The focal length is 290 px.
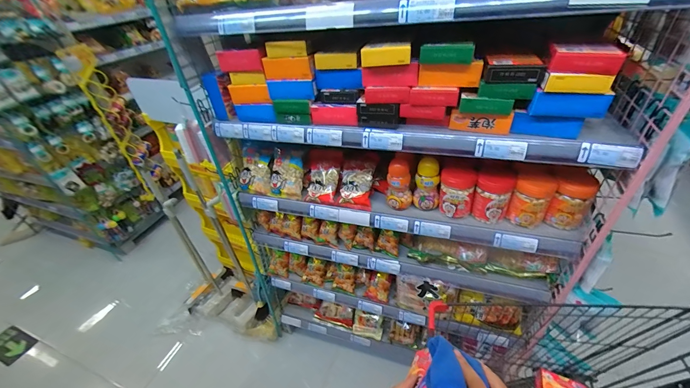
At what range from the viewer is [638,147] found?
0.530m

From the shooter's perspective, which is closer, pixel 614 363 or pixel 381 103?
pixel 381 103

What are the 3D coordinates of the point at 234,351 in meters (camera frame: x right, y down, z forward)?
(-0.615, 0.874, 1.632)

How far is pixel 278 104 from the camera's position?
0.736m

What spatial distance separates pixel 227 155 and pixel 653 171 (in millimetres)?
1066

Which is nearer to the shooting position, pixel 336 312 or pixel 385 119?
pixel 385 119

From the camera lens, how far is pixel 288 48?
65.0cm

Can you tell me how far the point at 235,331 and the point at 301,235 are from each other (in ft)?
3.163

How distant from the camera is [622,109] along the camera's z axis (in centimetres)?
63.3

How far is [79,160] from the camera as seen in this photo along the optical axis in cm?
221.6

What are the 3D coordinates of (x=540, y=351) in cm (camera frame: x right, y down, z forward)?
(57.9, 46.7, 87.0)

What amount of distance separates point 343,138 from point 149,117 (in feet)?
4.174

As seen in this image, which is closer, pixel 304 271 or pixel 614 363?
pixel 614 363

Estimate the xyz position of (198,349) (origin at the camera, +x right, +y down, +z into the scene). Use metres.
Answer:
(-0.860, 0.908, 1.719)

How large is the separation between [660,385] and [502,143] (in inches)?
29.59

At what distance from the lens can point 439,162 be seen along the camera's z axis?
0.760 metres

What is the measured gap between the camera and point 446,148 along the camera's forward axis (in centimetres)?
63.8

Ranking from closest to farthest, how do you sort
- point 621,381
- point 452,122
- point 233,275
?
point 452,122 < point 621,381 < point 233,275

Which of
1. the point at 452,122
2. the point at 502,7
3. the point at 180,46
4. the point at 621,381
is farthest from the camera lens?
the point at 621,381

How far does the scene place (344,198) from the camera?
865 mm

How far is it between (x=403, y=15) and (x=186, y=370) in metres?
2.026

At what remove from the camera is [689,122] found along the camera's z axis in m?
0.492

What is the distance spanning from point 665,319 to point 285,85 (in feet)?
3.523
